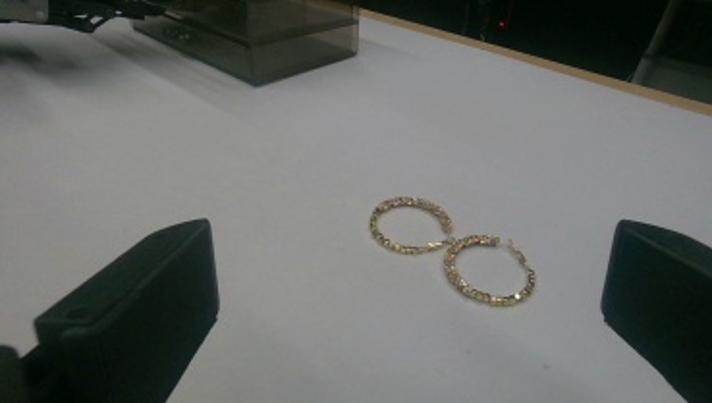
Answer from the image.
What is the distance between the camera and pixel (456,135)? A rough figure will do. 31 centimeters
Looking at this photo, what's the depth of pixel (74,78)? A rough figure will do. 37 centimeters
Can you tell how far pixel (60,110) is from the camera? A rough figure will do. 32 centimeters
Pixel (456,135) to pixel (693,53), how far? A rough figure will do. 169 centimeters
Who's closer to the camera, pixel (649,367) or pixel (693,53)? pixel (649,367)
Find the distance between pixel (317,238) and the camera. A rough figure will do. 22 centimeters
